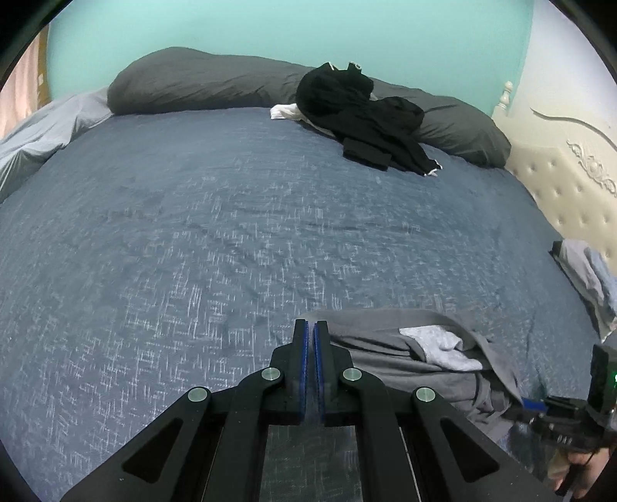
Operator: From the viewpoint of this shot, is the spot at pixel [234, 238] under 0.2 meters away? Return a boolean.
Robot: false
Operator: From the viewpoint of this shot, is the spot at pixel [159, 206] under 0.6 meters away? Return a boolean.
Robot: true
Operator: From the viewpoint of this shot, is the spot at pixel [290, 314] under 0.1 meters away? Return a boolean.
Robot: false
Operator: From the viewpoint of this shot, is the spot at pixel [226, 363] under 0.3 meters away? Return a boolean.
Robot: true
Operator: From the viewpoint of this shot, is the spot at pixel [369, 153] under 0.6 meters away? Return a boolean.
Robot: true
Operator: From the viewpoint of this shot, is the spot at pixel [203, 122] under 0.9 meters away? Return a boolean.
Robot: true
